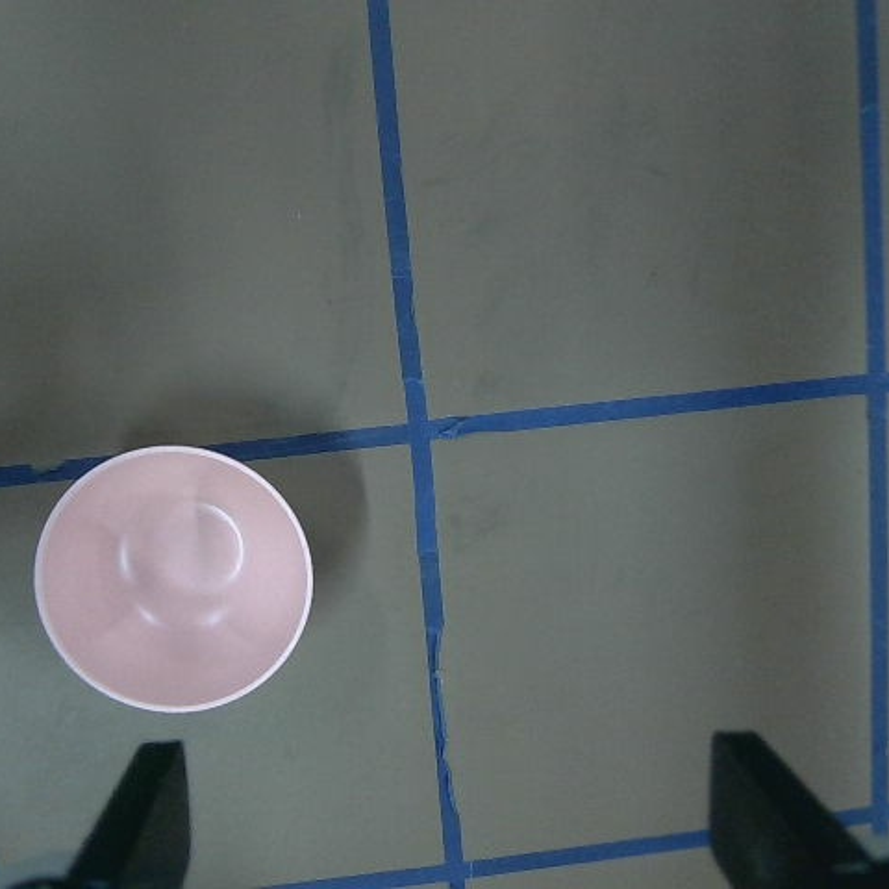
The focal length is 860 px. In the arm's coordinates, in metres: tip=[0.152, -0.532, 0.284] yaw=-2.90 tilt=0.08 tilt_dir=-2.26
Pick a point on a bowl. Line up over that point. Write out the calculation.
Bowl: pixel (173, 560)
Spot straight below the gripper: (372, 532)
Offset right in the image ≈ -0.098 m
Offset up in the image ≈ -0.009 m
Image right, in the arm's axes = (cos(yaw), sin(yaw)) = (cos(-2.90), sin(-2.90)) = (-0.971, -0.239)
Image up, in the arm's axes = (-sin(yaw), cos(yaw)) = (0.239, -0.971)
Move = offset right × image right + offset up × image up = -0.098 × (-0.971, -0.239) + (-0.009) × (0.239, -0.971) = (0.093, 0.032) m
Goal = tip + move = (0.152, -0.532) + (0.093, 0.032) = (0.245, -0.500) m
Length of the move = √(0.093² + 0.032²) = 0.098 m
Lined up before the move (within 0.02 m)? 0.098 ≥ 0.02, so no
